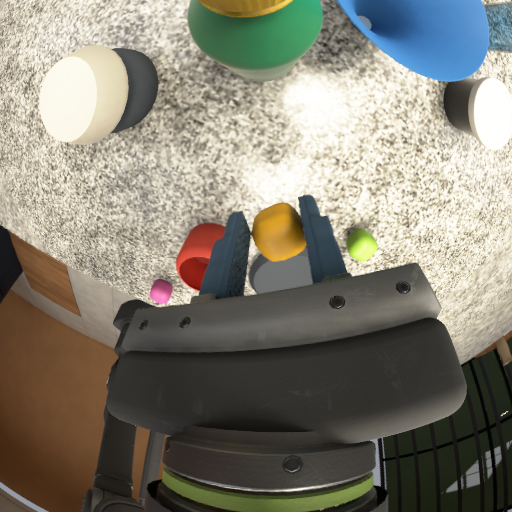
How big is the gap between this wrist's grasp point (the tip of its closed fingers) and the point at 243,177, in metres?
0.094

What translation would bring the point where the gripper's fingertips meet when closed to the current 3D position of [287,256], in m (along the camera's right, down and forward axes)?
(0.009, 0.028, -0.006)

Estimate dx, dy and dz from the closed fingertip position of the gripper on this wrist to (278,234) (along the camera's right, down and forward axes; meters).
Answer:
(0.002, 0.015, -0.018)

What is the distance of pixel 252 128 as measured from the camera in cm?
18.9

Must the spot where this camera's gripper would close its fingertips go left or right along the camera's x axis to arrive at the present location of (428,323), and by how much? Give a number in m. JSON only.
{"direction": "right", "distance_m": 0.033}

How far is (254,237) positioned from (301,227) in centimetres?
3.0

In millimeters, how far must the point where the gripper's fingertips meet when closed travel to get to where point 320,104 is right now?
122

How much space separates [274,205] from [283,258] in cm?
3.6

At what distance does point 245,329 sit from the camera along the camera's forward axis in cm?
6.4

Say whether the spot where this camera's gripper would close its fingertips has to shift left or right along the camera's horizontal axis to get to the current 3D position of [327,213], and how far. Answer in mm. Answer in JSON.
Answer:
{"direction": "right", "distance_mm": 70}

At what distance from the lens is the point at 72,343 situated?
8.812ft

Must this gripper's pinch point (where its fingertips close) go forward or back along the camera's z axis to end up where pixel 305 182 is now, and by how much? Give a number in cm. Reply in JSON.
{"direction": "forward", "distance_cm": 7.2}

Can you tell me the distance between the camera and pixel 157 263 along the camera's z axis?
12.40 inches

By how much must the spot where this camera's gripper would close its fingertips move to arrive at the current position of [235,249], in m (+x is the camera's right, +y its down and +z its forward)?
(-0.023, 0.024, -0.030)

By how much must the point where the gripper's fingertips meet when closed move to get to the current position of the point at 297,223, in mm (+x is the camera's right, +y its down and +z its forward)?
(14, 8, -16)

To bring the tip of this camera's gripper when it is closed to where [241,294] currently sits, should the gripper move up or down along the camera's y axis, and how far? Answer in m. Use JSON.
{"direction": "down", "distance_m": 0.048}

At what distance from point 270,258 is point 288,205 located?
0.121ft

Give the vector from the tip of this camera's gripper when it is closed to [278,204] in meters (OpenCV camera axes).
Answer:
(0.003, -0.006, -0.006)

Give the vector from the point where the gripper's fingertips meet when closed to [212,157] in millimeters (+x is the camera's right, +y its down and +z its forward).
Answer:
(-56, -72, 59)

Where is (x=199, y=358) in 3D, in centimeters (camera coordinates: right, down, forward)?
(-1.7, 3.0, 6.0)
